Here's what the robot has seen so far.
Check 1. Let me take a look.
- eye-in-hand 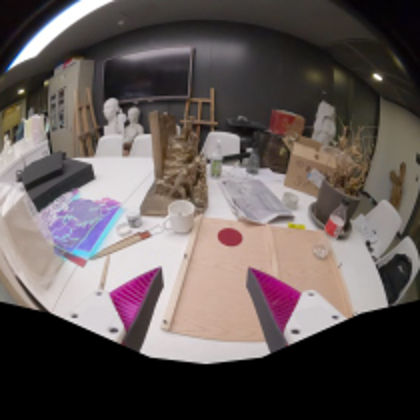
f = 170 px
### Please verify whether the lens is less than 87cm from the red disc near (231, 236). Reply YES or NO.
YES

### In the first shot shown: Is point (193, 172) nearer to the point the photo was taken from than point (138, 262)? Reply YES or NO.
NO

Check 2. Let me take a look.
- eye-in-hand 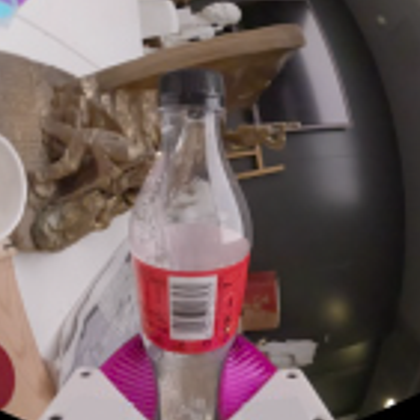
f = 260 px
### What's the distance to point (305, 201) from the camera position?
about 218.3cm

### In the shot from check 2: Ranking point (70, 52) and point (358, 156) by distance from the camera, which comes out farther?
point (358, 156)

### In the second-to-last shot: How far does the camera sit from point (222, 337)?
about 31.9cm

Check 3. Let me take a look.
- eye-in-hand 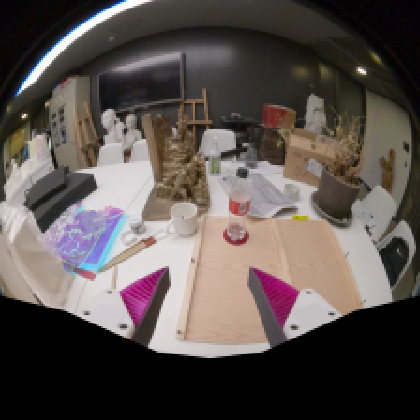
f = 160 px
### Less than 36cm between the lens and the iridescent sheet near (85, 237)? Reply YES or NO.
NO

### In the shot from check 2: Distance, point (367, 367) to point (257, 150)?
about 297.0cm

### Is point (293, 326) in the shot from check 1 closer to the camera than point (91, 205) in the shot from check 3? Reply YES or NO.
YES

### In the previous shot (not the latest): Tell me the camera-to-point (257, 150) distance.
about 214.5cm

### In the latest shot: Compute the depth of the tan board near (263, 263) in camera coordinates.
about 46.0cm

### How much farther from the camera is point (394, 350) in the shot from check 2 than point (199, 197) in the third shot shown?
149.5cm

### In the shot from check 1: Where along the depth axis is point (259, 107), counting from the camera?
about 209.5cm

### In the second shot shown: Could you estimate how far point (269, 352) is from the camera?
about 192.0cm

